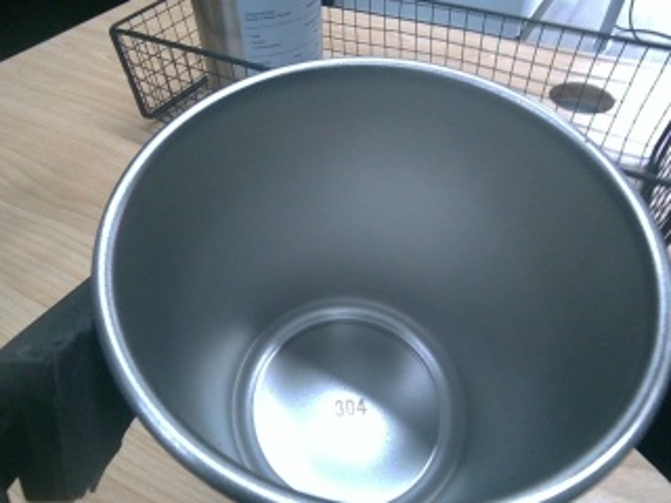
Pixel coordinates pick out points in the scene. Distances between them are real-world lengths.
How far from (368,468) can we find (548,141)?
3.01 inches

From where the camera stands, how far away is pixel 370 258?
115mm

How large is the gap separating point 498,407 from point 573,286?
3.0cm

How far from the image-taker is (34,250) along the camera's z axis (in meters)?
0.292

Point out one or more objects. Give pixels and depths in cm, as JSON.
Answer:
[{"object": "empty steel cup", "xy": [382, 260], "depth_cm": 11.5}, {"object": "small dark disc", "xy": [579, 99], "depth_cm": 38.1}]

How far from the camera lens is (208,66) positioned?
32.0cm

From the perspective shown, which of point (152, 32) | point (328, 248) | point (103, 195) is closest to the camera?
point (328, 248)

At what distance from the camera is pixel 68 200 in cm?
32.4

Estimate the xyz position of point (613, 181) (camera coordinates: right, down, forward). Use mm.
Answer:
(46, -12, 77)

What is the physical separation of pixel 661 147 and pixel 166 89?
0.408 meters

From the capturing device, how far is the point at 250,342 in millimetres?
112

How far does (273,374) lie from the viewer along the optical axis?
0.376ft

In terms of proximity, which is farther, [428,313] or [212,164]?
[428,313]

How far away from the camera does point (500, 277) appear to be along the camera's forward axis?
97 mm

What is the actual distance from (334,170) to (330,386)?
5.3 centimetres

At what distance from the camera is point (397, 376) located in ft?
0.379

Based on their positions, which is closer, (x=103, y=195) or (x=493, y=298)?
(x=493, y=298)

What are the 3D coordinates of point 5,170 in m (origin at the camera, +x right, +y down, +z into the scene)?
(-0.261, -0.064, 0.350)
